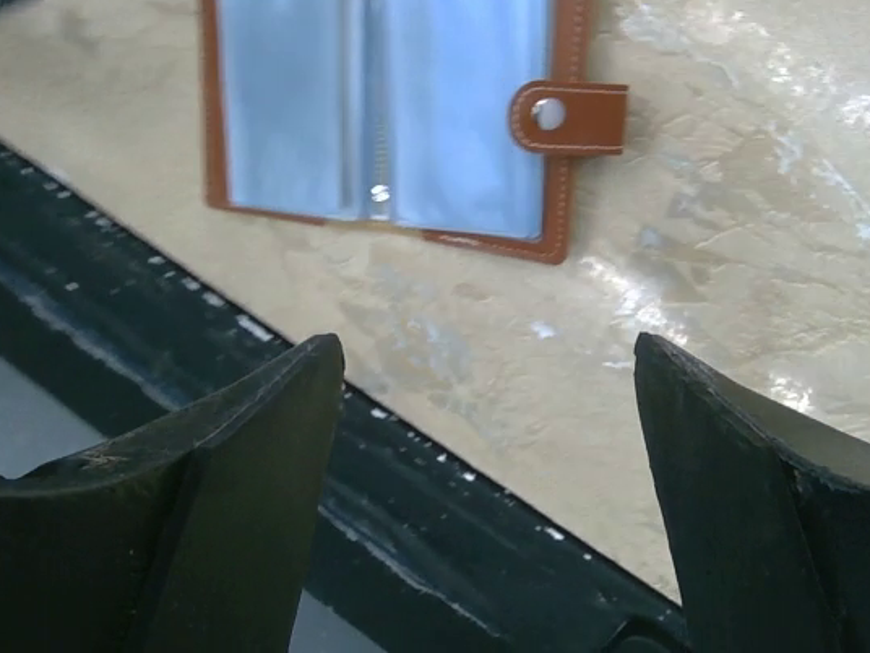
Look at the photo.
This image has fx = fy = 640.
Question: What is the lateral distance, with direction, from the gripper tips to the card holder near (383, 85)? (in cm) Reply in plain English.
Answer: Roughly 3.7 cm to the left.

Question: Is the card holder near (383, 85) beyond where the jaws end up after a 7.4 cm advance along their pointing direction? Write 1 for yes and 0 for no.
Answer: 1

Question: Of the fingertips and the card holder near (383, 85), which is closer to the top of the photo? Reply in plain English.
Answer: The card holder near (383, 85) is nearer the top of the photo than the fingertips.

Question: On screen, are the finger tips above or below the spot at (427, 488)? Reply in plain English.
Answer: In the 2D image, the finger tips are above the spot at (427, 488).

